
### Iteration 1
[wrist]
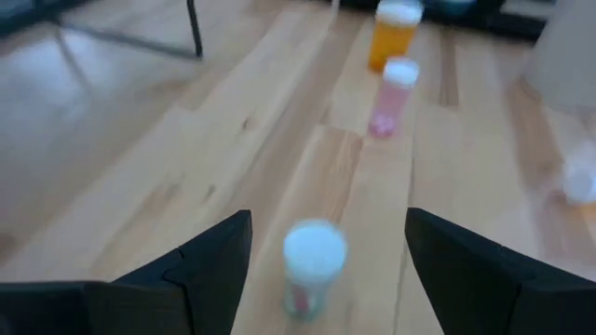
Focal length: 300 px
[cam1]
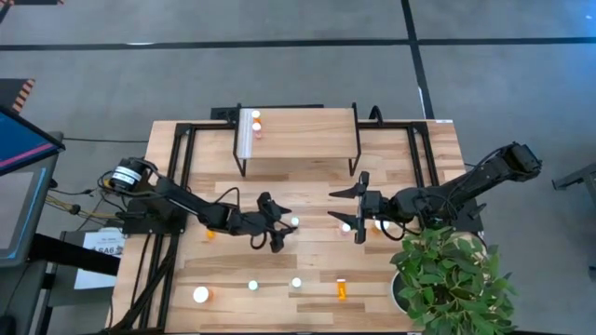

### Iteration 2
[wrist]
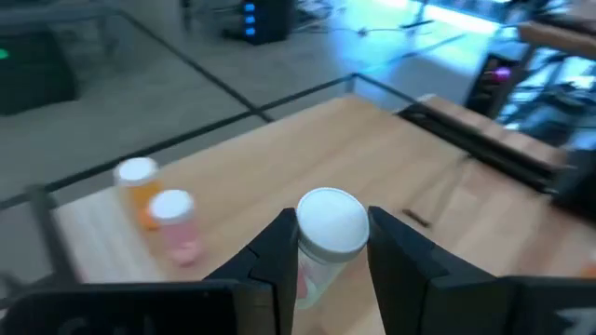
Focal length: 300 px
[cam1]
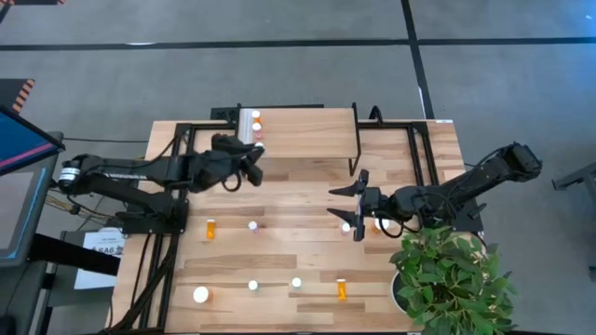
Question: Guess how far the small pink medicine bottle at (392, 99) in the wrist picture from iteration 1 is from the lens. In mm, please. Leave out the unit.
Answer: 244


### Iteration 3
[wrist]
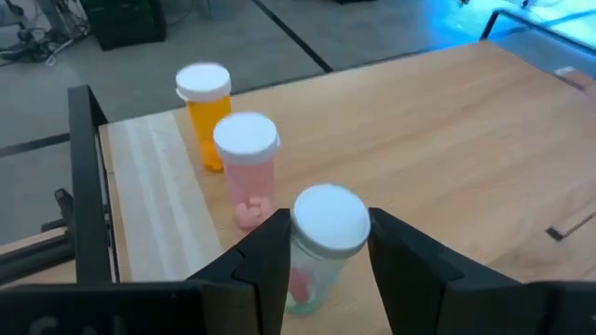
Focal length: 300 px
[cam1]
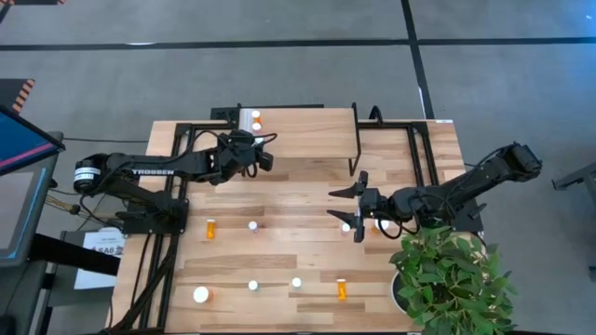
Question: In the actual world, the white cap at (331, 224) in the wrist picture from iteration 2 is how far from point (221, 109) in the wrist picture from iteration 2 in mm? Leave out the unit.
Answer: 2320

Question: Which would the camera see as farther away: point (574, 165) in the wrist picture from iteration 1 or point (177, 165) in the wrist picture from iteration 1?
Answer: point (574, 165) in the wrist picture from iteration 1

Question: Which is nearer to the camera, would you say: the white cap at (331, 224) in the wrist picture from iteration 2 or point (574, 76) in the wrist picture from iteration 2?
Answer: white cap at (331, 224) in the wrist picture from iteration 2

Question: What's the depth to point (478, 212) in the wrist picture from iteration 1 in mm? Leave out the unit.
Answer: 223

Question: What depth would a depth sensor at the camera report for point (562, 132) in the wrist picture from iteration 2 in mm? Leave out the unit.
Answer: 2008

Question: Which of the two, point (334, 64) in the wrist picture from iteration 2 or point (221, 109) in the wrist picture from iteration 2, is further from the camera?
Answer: point (334, 64) in the wrist picture from iteration 2

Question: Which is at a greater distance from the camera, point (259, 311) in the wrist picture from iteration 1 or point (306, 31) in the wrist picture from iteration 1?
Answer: point (306, 31) in the wrist picture from iteration 1

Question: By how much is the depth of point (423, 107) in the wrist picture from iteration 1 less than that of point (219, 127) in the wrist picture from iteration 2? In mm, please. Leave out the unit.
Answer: 1814

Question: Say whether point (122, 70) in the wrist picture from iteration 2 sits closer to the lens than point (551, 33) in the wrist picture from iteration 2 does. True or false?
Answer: False.

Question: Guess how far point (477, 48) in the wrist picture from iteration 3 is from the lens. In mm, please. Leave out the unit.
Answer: 333

